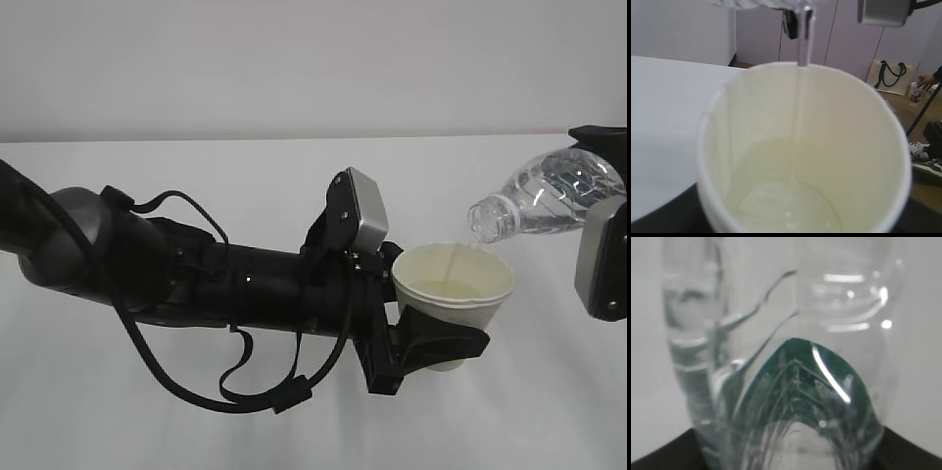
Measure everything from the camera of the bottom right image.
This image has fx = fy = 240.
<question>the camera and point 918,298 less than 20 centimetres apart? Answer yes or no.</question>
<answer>No.</answer>
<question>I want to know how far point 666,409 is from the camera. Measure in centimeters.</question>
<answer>34.2</answer>
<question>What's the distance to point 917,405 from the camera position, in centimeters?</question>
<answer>28.5</answer>
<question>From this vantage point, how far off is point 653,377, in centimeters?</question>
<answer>31.9</answer>
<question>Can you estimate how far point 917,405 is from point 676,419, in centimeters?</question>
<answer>31.9</answer>
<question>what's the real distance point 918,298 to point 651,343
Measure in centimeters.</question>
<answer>33.9</answer>
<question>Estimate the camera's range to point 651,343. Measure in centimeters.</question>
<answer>30.4</answer>
